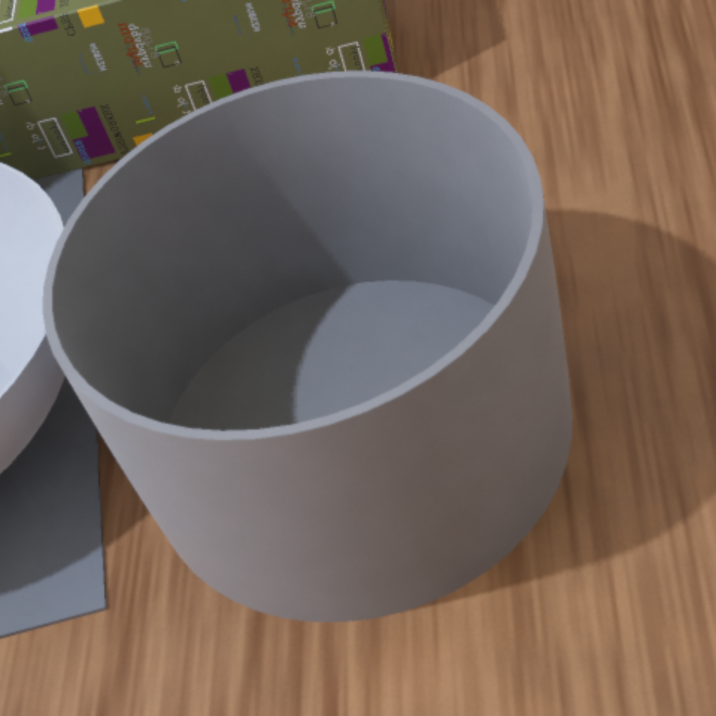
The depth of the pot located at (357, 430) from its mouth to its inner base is 0.096 m.
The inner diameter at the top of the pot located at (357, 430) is 0.148 m.
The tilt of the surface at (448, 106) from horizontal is 90 degrees.
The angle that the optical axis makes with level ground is 47 degrees.
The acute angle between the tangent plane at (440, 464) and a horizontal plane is 89 degrees.
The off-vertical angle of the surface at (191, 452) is 0 degrees.
